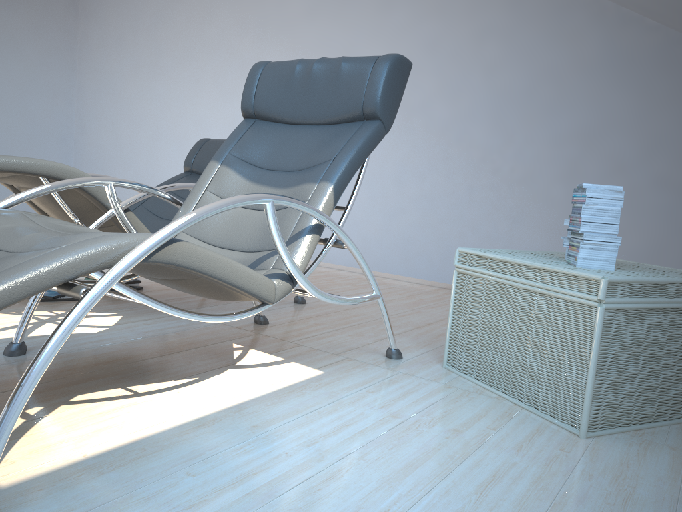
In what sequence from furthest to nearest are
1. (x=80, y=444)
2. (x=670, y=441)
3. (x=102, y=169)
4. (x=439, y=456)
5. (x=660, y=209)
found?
(x=102, y=169)
(x=660, y=209)
(x=670, y=441)
(x=439, y=456)
(x=80, y=444)

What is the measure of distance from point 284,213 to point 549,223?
107 inches

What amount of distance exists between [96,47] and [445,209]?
4914 millimetres

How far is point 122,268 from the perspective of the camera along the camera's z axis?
52.5 inches

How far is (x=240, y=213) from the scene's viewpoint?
7.46ft

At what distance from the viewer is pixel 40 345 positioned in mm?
2288

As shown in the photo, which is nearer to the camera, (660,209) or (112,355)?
(112,355)

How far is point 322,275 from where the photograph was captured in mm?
4858

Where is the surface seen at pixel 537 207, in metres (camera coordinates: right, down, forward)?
(1.43, -0.36, 4.31)

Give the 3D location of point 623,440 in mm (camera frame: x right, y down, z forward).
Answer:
(888, 580, 1860)

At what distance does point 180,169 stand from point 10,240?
5.01 meters

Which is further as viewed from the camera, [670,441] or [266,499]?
[670,441]

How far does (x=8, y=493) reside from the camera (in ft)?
4.10

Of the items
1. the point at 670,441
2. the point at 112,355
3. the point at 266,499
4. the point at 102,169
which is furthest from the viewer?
the point at 102,169

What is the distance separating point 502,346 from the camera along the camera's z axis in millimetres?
2188

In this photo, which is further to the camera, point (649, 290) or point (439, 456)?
point (649, 290)

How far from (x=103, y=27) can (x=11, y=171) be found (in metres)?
5.67

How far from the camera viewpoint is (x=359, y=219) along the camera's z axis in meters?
5.14

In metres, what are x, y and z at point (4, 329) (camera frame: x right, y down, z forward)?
(-1.40, 0.31, 2.46)

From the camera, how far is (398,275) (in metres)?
4.95

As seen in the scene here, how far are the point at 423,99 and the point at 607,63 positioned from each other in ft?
4.49

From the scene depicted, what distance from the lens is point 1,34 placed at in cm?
652

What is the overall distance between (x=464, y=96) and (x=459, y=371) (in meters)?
2.80
